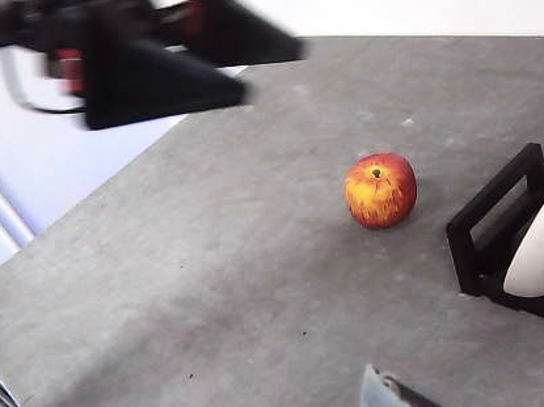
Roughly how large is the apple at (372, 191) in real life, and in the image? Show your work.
True span ≈ 6.8 cm
Edges: (345, 195), (416, 186)
Apparent span = √((416 - 345)² + (195 - 186)²) = 72 px
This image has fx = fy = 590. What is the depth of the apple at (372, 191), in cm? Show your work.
Depth = focal length × true span / apparent span = 590 × 6.8 / 72 = 55.7 cm
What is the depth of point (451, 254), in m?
0.552
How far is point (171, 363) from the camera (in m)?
0.618
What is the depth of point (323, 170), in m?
0.737
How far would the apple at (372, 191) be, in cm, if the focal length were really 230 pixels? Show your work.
Depth = focal length × true span / apparent span = 230 × 6.8 / 72 = 21.7 cm
